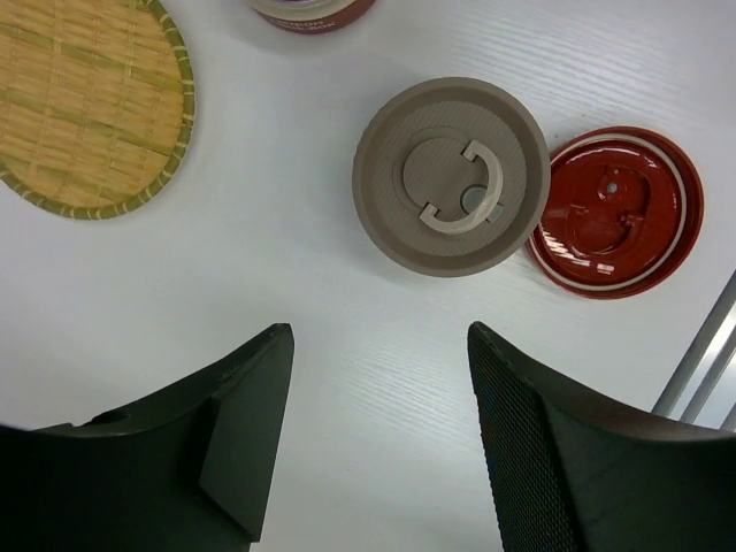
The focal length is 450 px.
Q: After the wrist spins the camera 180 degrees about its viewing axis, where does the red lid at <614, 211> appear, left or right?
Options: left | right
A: left
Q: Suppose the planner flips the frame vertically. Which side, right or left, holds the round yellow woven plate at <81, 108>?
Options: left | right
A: left
